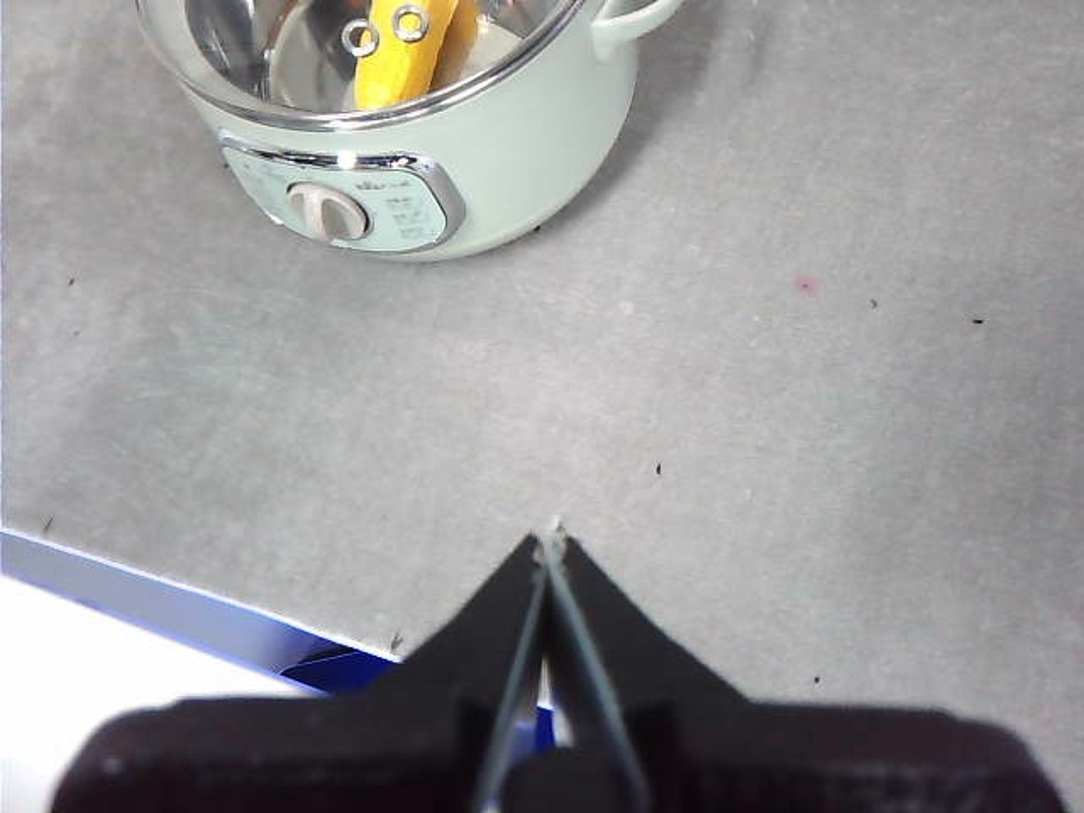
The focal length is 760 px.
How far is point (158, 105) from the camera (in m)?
0.529
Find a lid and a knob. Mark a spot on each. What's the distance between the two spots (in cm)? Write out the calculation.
Lid: pixel (283, 63), depth ~ 46.4 cm
Knob: pixel (332, 215), depth ~ 37.6 cm
Difference across the image ~ 12.6 cm
Depth difference = 46.4 - 37.6 = 8.8 cm
Total distance = sqrt(difference across the image**2 + depth difference**2) = sqrt(12.6**2 + 8.8**2) = 15.4 cm
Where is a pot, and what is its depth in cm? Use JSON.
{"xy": [442, 173], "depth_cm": 36.4}
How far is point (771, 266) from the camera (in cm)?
43.2
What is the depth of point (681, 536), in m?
0.391
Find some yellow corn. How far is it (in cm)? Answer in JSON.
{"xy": [397, 75], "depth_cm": 39.5}
